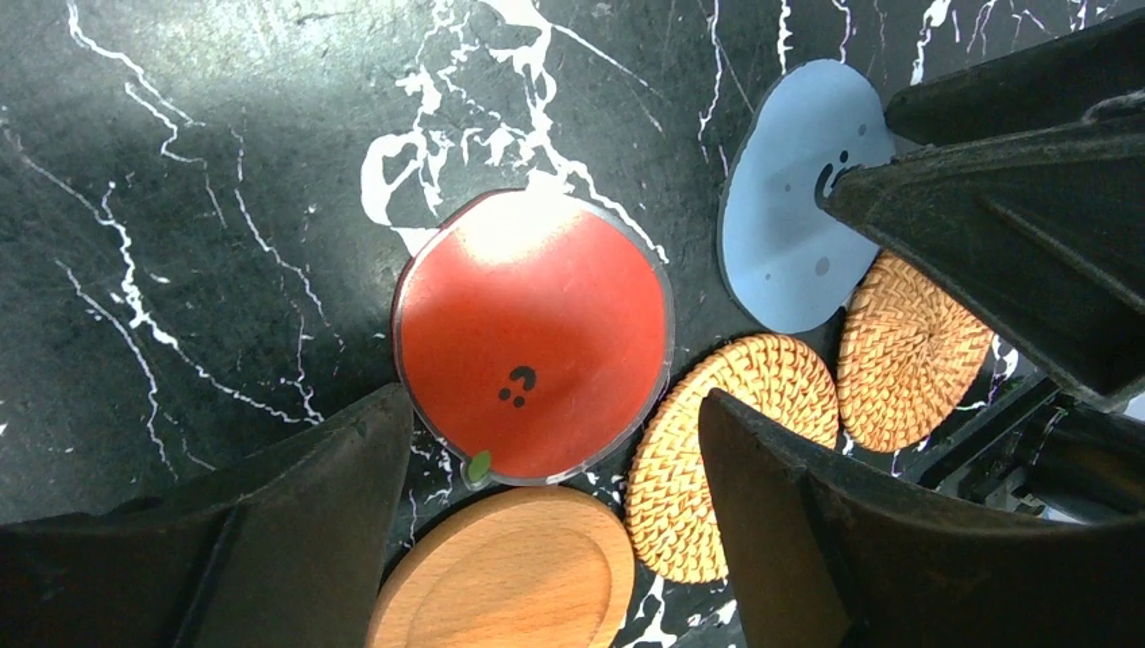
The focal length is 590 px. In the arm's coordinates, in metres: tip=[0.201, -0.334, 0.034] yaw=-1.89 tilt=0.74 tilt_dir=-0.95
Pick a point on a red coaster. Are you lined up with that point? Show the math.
Red coaster: at (535, 303)
Where the gripper would land, going straight down: (523, 376)
Error right in the picture ≈ 0.004 m
Error up in the picture ≈ 0.021 m
Picture right, in the arm's axes = (cos(yaw), sin(yaw)) = (cos(-1.89), sin(-1.89)) = (-0.314, -0.949)
Picture up, in the arm's axes = (-sin(yaw), cos(yaw)) = (0.949, -0.314)
Move = error right · picture right + error up · picture up = 0.004 · (-0.314, -0.949) + 0.021 · (0.949, -0.314) = (0.019, -0.010) m
Goal = tip + move = (0.201, -0.334) + (0.019, -0.010) = (0.220, -0.344) m
Length of the move = √(0.019² + (-0.010)²) = 0.021 m
Lined up (within 0.02 m)? 0.021 ≥ 0.02, so no
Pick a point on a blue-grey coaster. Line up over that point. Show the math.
Blue-grey coaster: at (797, 259)
Where the gripper would land, going straight down: (523, 376)
Error right in the picture ≈ 0.101 m
Error up in the picture ≈ 0.025 m
Picture right, in the arm's axes = (cos(yaw), sin(yaw)) = (cos(-1.89), sin(-1.89)) = (-0.314, -0.949)
Picture up, in the arm's axes = (-sin(yaw), cos(yaw)) = (0.949, -0.314)
Move = error right · picture right + error up · picture up = 0.101 · (-0.314, -0.949) + 0.025 · (0.949, -0.314) = (-0.008, -0.104) m
Goal = tip + move = (0.201, -0.334) + (-0.008, -0.104) = (0.193, -0.438) m
Length of the move = √((-0.008)² + (-0.104)²) = 0.104 m
Lined up to begin with (within 0.02 m)? 0.104 ≥ 0.02, so no
